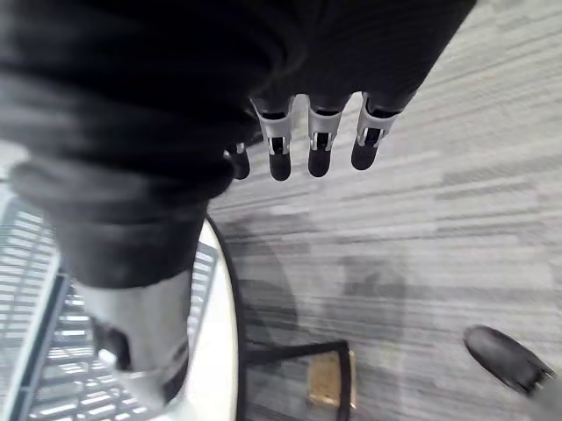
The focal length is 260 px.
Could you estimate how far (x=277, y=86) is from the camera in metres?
0.086

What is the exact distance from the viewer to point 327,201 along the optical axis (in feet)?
2.568

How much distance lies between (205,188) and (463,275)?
65.9 centimetres

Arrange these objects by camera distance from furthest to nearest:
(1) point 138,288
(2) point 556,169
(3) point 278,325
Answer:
(3) point 278,325, (2) point 556,169, (1) point 138,288

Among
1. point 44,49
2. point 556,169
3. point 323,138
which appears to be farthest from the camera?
point 556,169

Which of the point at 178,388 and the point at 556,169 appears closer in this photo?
the point at 178,388

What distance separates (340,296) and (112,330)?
65.7cm

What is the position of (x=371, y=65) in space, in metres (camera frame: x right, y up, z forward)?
(0.027, 0.043, 0.074)

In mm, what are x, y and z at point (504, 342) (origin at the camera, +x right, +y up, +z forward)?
(424, -224, 483)

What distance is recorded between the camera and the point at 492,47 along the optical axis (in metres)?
0.653

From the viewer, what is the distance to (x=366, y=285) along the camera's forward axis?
0.647 m

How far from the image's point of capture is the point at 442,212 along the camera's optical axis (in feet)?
1.988

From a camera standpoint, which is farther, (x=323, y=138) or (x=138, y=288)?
(x=323, y=138)

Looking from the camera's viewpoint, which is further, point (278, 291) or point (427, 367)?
point (278, 291)

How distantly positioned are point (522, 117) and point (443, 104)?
171 mm

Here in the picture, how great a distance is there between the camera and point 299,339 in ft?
2.230

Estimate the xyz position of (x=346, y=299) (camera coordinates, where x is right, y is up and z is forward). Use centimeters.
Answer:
(18.0, -19.6, 65.9)

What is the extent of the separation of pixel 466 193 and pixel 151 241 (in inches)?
27.40

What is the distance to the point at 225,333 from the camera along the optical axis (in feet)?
1.116

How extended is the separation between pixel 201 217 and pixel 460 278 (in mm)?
654

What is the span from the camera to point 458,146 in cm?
62.4

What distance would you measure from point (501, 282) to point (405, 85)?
0.620 m

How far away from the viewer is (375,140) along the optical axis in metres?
0.152
